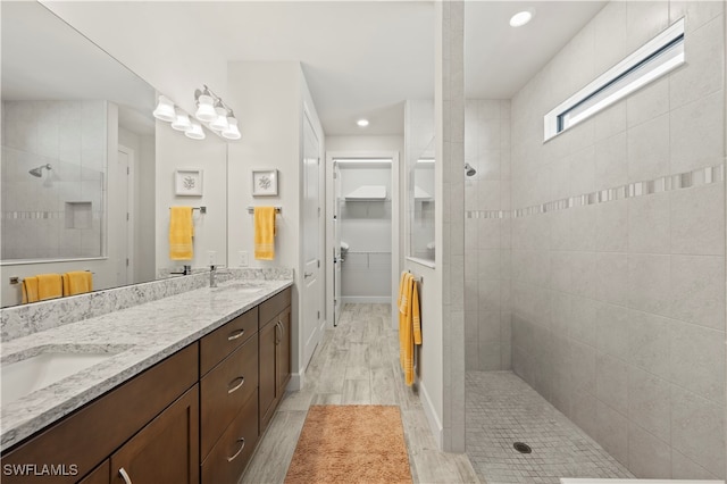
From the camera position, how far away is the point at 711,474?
1.22 metres

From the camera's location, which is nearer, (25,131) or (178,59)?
(25,131)

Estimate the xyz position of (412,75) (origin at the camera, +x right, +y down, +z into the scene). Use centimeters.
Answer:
(43, -146, 274)

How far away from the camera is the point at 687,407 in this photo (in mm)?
1328

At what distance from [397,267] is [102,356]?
3406mm

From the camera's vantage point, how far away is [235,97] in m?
2.52

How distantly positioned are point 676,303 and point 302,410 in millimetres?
2167

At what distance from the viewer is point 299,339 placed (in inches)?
98.5

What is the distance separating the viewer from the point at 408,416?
209cm

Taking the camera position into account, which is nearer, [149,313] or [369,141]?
[149,313]

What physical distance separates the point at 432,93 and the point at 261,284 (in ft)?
7.96

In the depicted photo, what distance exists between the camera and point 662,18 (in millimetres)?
1478

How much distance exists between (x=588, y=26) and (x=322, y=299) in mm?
3416

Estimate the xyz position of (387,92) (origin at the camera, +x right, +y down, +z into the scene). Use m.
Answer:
(0.24, -1.46, 3.04)

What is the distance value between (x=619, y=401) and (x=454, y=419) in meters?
0.90

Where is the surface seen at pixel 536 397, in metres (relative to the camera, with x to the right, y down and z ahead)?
(1.35, 1.21, 2.42)

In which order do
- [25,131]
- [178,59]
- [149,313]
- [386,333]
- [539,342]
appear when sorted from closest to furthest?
[25,131]
[149,313]
[178,59]
[539,342]
[386,333]

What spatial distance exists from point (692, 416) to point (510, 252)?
5.65ft

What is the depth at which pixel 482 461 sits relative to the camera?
1674 millimetres

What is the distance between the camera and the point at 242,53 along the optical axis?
242cm

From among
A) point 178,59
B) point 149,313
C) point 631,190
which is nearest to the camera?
point 149,313

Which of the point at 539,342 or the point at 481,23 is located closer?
the point at 481,23

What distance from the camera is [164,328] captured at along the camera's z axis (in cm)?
110
